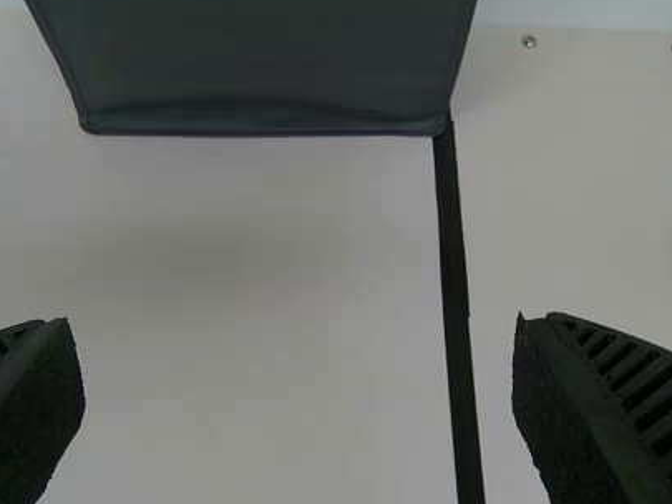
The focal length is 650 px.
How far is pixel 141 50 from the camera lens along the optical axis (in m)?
0.46

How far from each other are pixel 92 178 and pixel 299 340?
0.21 m

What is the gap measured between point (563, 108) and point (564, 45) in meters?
0.07

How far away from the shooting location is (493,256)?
0.49 meters

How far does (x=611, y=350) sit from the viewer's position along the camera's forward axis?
97 mm

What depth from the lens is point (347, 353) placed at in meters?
0.45

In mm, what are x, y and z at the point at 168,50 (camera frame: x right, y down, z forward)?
(-116, -139, 460)

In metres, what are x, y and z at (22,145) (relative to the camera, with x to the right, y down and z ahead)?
(-0.251, -0.085, 0.527)

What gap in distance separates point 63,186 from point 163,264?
0.11 m

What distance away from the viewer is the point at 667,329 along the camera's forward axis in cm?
46.9

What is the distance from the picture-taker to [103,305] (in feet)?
1.52

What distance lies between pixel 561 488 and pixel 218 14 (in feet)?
1.32

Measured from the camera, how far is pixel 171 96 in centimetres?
50.2

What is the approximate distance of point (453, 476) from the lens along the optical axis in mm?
414

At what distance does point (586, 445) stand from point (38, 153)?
0.53 metres

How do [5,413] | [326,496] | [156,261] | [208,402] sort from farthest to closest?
[156,261] > [208,402] > [326,496] > [5,413]

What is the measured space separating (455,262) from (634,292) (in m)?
0.14

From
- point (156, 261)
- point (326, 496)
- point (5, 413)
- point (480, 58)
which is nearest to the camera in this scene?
point (5, 413)

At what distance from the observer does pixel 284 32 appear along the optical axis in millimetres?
445

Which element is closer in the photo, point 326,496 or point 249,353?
point 326,496

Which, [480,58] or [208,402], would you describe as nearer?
[208,402]

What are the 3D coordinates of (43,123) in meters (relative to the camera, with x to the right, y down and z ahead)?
(-0.238, -0.104, 0.538)
